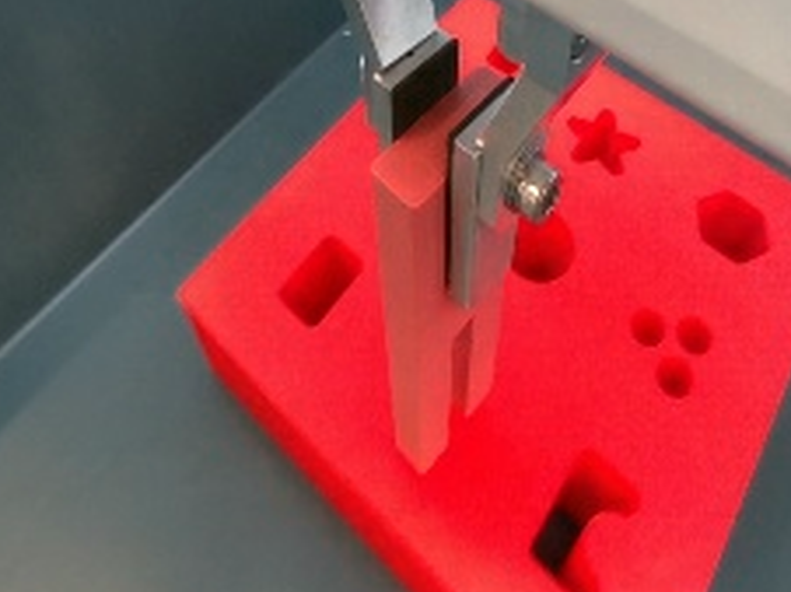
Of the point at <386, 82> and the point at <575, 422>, the point at <575, 422> is lower.
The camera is 24.5 centimeters above the table.
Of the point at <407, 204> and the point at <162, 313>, the point at <407, 204> is higher.
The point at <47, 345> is 0.0 centimeters above the table.
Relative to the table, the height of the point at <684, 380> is 4.6 centimeters.
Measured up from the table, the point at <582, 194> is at 5.0 centimeters.
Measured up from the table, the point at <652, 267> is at 5.0 centimeters.
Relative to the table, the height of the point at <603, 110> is 5.0 centimeters.
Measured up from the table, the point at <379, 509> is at 5.0 centimeters.
